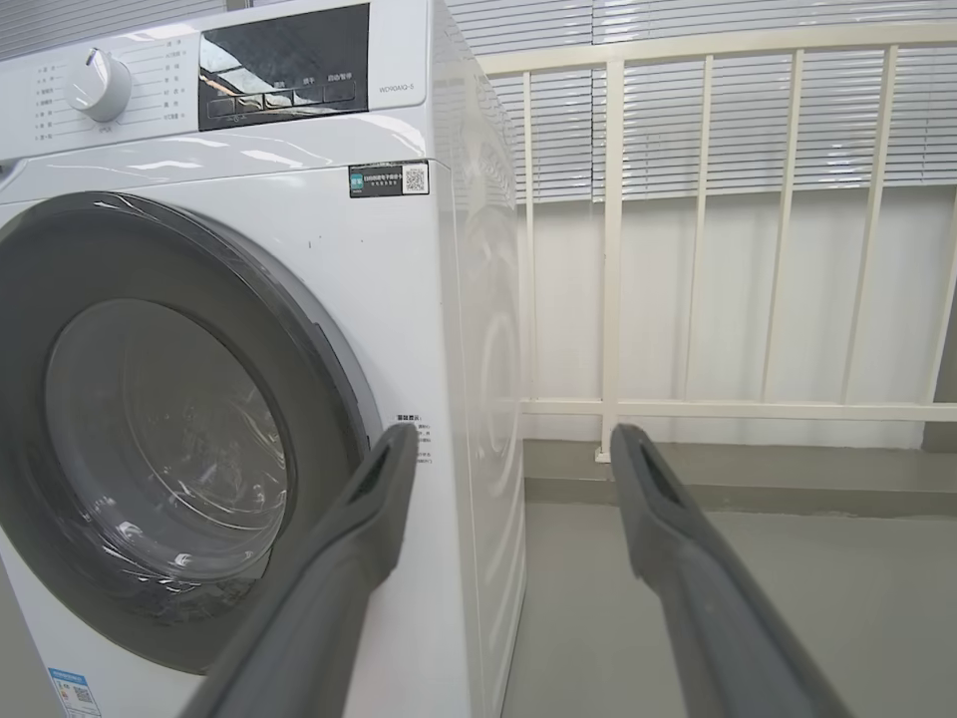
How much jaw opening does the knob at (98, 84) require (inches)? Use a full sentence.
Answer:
The knob at (98, 84) has a width of 2.0 inches.
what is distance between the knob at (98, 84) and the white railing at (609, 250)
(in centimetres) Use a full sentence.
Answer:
As the crow flies, the knob at (98, 84) to the white railing at (609, 250) is 106.1 centimetres.
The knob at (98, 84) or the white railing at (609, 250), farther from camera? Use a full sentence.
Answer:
Of the knob at (98, 84) and the white railing at (609, 250), the more distant from the viewpoint is the white railing.
